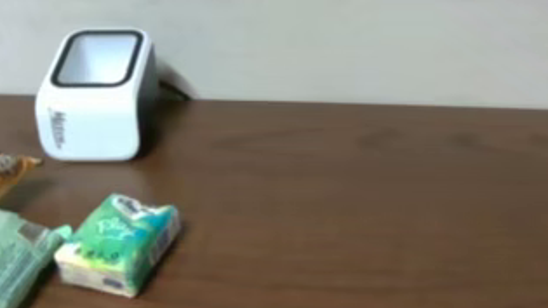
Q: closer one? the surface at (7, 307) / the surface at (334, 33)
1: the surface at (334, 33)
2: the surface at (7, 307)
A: 2
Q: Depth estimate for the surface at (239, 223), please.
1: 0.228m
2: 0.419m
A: 2
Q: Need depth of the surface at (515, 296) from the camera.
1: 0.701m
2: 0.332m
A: 2
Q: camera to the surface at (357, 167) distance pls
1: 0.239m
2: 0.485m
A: 2
